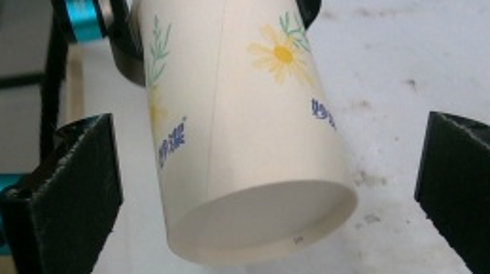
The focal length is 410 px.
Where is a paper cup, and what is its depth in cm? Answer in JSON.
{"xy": [258, 186], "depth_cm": 9.6}
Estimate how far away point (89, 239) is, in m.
0.088
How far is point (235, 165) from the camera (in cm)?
9.9
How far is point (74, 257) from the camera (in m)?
0.082
